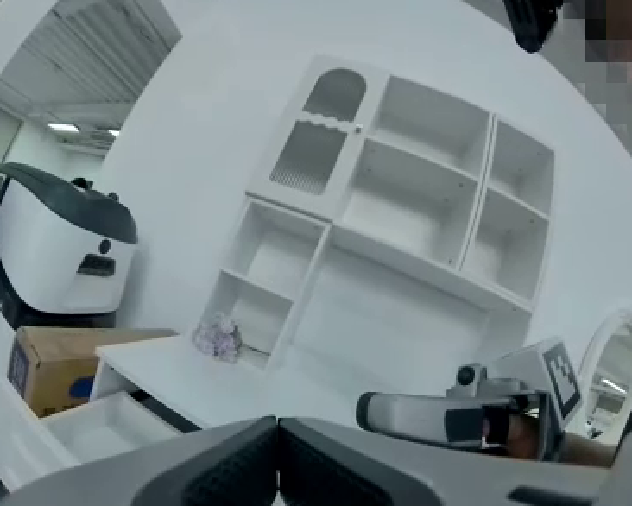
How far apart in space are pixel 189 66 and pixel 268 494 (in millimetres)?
1931

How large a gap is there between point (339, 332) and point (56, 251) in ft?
3.251

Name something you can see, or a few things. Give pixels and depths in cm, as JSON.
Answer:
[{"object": "open drawer", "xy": [88, 425], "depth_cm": 34.0}]

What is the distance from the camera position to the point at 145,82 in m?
2.277

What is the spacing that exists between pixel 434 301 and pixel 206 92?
1514mm

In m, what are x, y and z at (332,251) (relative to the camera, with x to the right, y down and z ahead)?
(0.064, -0.008, 1.025)

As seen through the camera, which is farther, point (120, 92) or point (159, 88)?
point (120, 92)

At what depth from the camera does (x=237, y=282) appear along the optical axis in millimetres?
962

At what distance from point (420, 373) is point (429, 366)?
4.2 cm

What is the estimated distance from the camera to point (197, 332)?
699mm

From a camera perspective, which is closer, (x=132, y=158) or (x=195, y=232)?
(x=195, y=232)

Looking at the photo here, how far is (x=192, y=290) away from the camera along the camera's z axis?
102.3 centimetres

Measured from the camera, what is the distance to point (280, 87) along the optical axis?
122.2 cm

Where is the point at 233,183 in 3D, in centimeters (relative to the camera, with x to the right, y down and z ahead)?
(-35.6, -31.6, 112.0)

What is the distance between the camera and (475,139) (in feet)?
3.155

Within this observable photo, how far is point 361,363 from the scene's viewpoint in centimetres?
92.0

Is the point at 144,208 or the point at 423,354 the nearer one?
the point at 423,354

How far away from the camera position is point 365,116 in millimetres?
856
